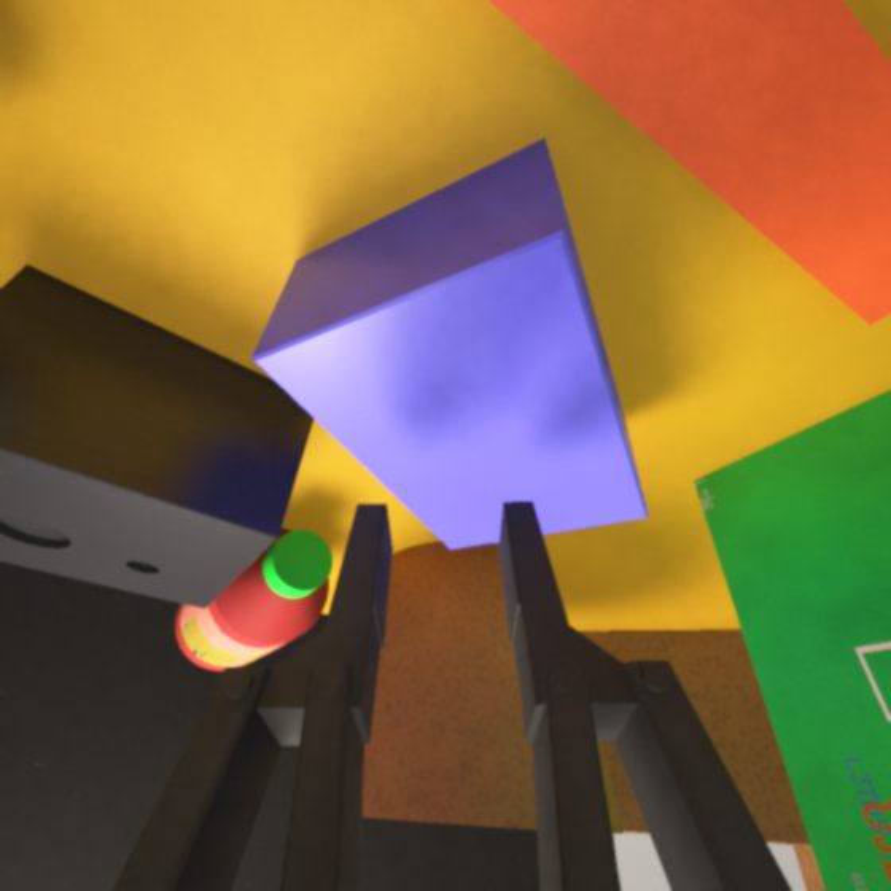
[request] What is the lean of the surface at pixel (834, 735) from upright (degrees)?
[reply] 0°
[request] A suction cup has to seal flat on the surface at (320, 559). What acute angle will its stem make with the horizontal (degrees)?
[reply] 0°
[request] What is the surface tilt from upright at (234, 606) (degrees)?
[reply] 37°
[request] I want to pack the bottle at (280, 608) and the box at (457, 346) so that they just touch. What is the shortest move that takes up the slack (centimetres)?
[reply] 7.9 centimetres
